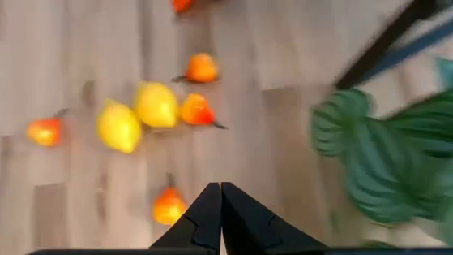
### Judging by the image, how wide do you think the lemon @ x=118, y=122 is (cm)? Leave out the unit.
4.4

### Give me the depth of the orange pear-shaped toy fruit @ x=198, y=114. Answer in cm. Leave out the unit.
26.1

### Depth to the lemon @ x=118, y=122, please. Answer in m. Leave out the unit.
0.253

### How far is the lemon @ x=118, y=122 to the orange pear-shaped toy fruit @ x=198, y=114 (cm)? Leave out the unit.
7.7

